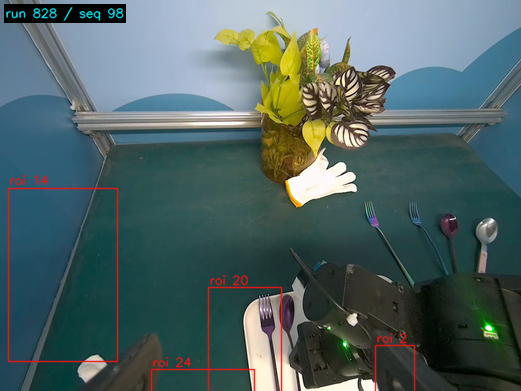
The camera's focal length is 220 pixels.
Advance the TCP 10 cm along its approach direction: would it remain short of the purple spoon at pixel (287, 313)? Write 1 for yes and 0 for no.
1
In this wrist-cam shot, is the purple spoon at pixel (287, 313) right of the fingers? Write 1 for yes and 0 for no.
1
